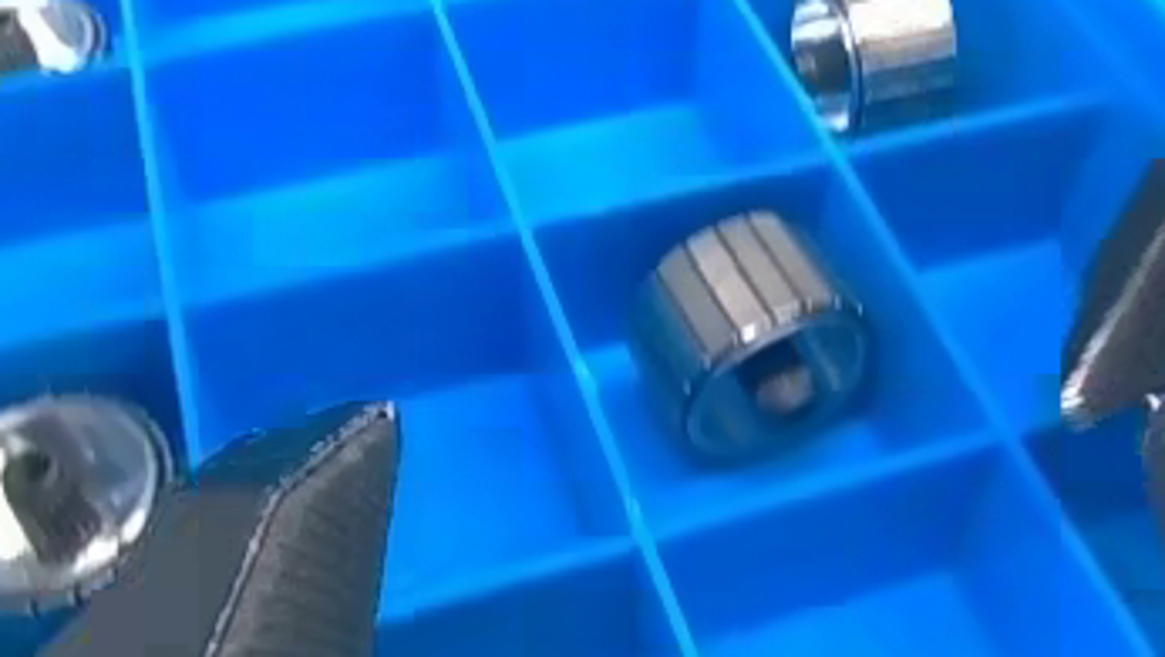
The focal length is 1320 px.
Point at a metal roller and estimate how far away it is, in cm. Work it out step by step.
Position in the image: (745, 335)
Opposite edges: (682, 243), (809, 434)
Size in the image = sqrt((809 - 682)^2 + (434 - 243)^2) = 229 px
Physical size ≈ 3.5 cm
Depth = focal length * physical size / size in the image = 1320 * 3.5 / 229 = 20.2 cm
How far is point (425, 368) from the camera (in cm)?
21.1
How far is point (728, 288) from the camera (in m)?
0.195
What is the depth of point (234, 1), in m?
0.276
